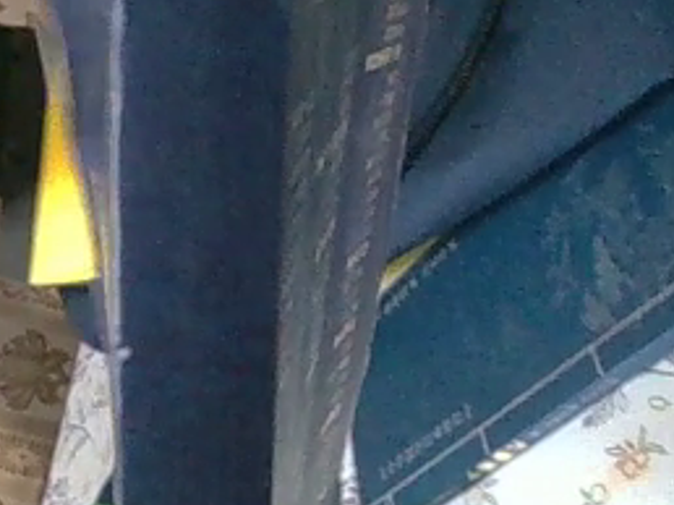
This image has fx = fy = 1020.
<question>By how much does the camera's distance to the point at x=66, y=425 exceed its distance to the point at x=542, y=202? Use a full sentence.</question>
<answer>The extra depth of the point at x=66, y=425 over the point at x=542, y=202 is 42.5 cm.</answer>
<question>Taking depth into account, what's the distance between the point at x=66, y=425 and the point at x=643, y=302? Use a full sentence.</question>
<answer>distance from the point at x=66, y=425 to the point at x=643, y=302 is roughly 56.1 cm</answer>
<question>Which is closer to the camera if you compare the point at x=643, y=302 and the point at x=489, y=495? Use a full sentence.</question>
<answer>Looking at the point at x=643, y=302 and the point at x=489, y=495, what sits nearer the lens is the point at x=643, y=302.</answer>
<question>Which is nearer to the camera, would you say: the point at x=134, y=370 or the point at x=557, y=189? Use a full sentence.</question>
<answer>Of the point at x=134, y=370 and the point at x=557, y=189, the shallower in depth is the point at x=134, y=370.</answer>
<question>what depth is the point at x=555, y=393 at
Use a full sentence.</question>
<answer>The depth of the point at x=555, y=393 is 30.2 cm.</answer>
